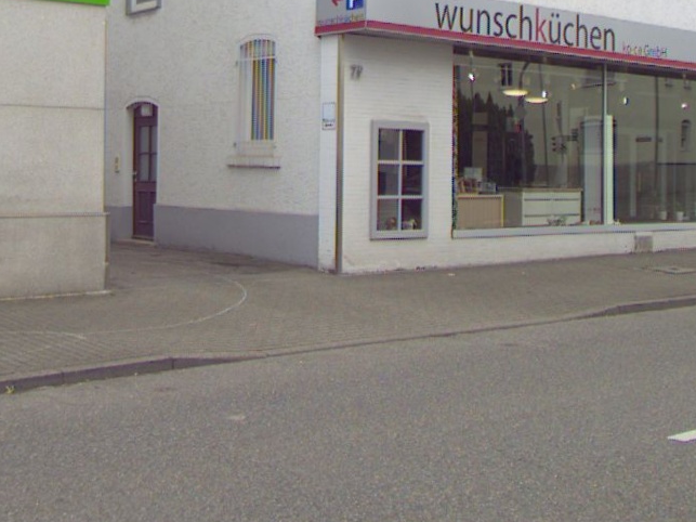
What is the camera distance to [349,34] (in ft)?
44.9

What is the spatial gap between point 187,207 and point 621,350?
27.2 feet

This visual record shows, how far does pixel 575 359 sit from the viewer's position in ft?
28.7

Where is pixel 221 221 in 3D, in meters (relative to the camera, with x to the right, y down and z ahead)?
(-1.86, -0.55, 15.44)

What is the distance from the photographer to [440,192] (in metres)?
15.1

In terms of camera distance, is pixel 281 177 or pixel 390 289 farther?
pixel 281 177

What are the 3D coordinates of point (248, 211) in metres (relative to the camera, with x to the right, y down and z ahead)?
(-1.41, -0.66, 14.93)

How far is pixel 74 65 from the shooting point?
10.9 m

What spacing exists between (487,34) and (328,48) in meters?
2.41

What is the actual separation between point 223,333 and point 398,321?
1.90m

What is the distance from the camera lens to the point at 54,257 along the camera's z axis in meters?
10.9

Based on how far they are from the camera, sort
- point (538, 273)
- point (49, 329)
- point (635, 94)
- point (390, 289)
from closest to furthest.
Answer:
point (49, 329) < point (390, 289) < point (538, 273) < point (635, 94)

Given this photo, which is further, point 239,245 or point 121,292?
point 239,245

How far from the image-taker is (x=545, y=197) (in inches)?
763

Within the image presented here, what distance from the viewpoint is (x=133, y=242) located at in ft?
51.0

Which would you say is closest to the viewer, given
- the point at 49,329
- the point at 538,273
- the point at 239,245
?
the point at 49,329

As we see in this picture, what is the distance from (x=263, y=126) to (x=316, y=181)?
152 cm

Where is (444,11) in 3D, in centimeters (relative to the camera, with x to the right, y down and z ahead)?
(123, -313, 1409)

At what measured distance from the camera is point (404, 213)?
581 inches

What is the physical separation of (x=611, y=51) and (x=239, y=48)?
5.94 m

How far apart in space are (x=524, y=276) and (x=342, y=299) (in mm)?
3143

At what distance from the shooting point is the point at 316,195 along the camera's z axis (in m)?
13.9

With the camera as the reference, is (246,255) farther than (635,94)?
No
